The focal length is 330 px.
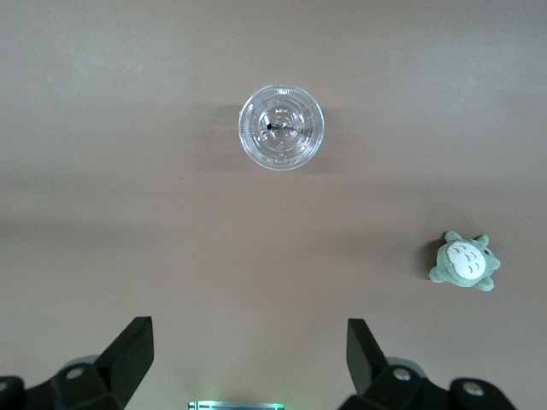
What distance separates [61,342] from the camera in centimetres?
62.5

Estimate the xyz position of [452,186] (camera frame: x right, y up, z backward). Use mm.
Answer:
(295, 33, -549)

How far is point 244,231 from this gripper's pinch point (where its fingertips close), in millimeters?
404

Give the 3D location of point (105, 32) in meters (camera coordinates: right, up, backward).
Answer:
(-0.247, 0.253, -0.476)

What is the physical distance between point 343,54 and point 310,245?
30.9 cm

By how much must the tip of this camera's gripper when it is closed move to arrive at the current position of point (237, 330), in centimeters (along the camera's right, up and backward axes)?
(-6.2, -17.4, -45.8)

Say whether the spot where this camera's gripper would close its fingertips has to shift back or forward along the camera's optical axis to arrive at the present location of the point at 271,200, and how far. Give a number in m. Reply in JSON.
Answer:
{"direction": "forward", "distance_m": 0.387}

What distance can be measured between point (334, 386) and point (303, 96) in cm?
57.5

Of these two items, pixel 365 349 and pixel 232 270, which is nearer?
pixel 365 349

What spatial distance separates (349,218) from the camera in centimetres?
56.1

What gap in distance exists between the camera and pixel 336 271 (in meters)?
0.590

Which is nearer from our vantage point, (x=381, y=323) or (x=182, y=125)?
(x=182, y=125)

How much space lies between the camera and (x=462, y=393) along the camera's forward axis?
9.4 cm

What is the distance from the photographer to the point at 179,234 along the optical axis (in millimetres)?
566

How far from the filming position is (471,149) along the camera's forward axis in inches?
20.90

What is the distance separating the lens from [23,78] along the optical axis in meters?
0.492

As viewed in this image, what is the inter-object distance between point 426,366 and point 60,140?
30.77 inches

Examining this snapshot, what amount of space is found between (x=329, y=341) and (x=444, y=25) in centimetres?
56.5

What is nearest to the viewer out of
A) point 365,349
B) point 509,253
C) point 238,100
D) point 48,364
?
point 365,349

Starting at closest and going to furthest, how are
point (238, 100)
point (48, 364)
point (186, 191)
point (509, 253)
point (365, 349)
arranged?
point (365, 349) → point (238, 100) → point (186, 191) → point (509, 253) → point (48, 364)

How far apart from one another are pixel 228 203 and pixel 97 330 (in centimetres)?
35.8

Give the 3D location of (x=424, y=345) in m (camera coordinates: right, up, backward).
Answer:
(0.289, -0.271, -0.639)

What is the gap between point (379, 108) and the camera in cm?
51.1

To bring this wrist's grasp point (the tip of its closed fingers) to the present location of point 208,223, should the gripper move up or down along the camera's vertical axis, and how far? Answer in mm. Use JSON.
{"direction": "up", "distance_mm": 31}

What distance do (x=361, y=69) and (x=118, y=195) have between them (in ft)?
1.428

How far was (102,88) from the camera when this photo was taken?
1.633ft

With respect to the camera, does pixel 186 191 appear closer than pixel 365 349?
No
